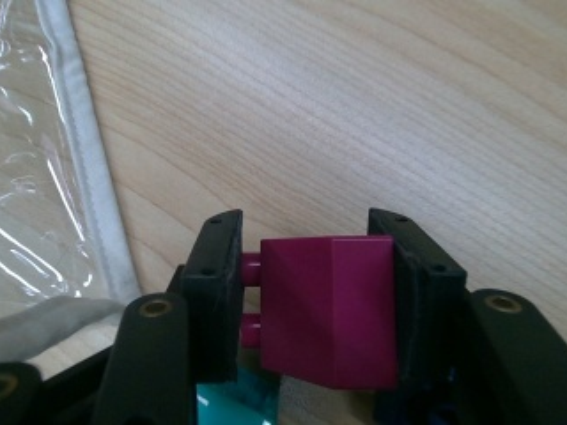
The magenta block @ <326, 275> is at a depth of 8.1 centimeters.
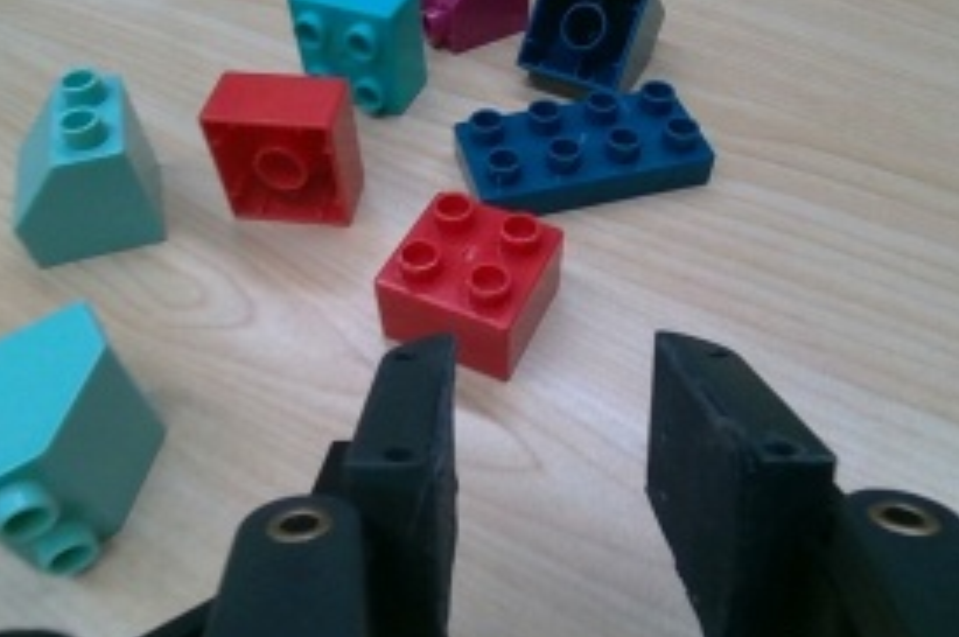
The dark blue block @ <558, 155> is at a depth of 19.1 centimeters.
